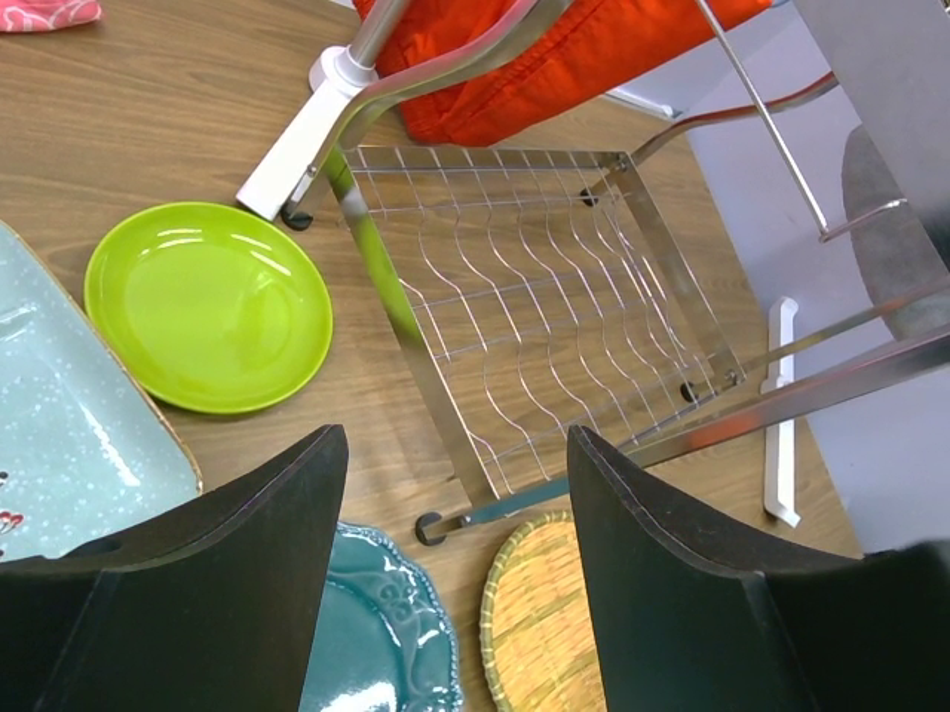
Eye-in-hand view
**how far left or right do the fingers have to go to be in line with the teal plate at (383, 656)
a: left 5.3 cm
b: right 5.3 cm**
a

**What lateral offset separates the woven-yellow plate at (539, 651) from the gripper's fingertips?
a: right 5.1 cm
b: left 5.1 cm**
a

**how far in front of the tool tip is the teal plate at (383, 656), along the approach
Answer in centimetres.**
1.0 cm

